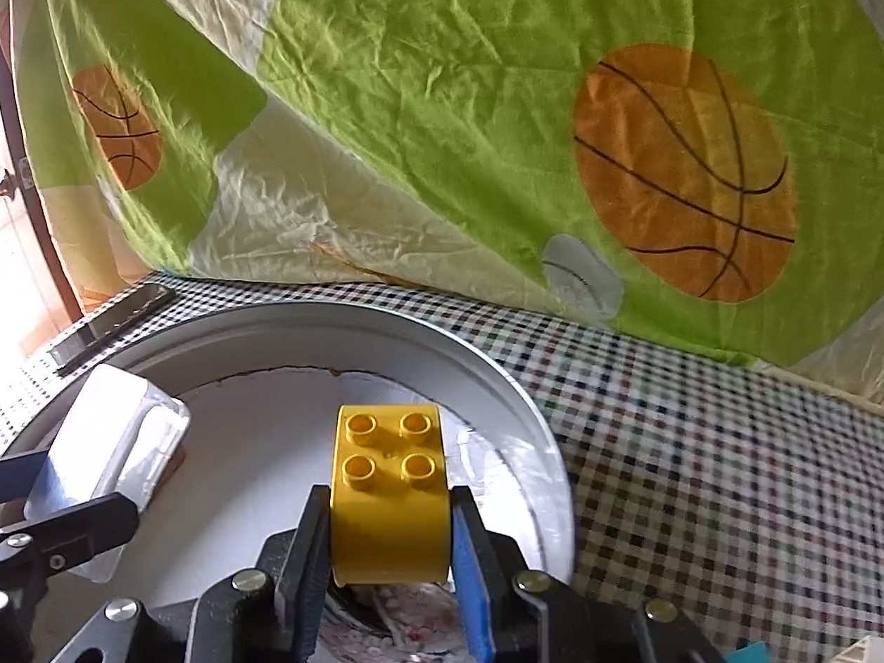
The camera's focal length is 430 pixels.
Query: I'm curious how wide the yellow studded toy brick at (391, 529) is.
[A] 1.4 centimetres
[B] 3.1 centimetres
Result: [B]
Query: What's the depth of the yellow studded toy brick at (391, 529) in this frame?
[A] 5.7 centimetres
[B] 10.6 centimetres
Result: [B]
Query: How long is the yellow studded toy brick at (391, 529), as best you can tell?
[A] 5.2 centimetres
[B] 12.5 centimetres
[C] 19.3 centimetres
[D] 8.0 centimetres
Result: [A]
